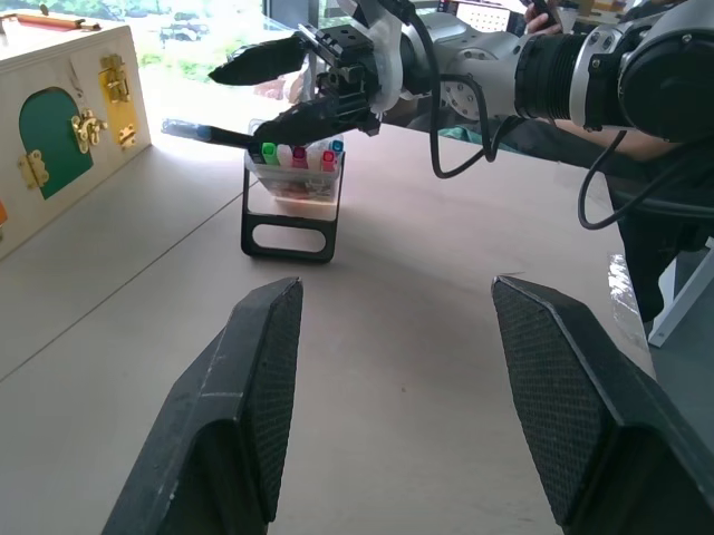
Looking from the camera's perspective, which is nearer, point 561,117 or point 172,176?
point 561,117

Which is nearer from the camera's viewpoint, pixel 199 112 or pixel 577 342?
pixel 577 342

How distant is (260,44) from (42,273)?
0.237 m

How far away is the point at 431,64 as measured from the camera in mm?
311

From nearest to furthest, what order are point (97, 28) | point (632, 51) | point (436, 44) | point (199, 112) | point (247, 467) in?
1. point (247, 467)
2. point (632, 51)
3. point (436, 44)
4. point (97, 28)
5. point (199, 112)

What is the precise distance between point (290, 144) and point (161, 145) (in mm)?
295

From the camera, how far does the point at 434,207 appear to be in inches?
17.54

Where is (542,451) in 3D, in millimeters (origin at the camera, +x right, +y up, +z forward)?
(33, -33, 77)

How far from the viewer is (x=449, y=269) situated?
0.365 m

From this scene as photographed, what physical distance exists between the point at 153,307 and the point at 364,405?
16.3cm

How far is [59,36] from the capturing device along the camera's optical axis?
1.209 ft

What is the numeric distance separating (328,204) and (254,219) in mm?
63

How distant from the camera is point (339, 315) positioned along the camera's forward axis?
1.018 ft

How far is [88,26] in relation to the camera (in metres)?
0.391

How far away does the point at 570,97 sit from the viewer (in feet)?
0.882

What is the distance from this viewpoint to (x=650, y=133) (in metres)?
0.246

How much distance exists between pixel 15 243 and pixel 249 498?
1.228 feet

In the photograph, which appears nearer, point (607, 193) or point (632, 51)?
point (632, 51)

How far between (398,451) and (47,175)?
35.4 cm

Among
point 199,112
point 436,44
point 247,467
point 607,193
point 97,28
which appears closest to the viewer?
point 247,467

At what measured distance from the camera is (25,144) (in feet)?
1.093

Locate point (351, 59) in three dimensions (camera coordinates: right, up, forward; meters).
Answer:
(-0.003, 0.141, 0.295)

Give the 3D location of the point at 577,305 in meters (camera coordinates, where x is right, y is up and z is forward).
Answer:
(0.038, -0.006, 0.074)
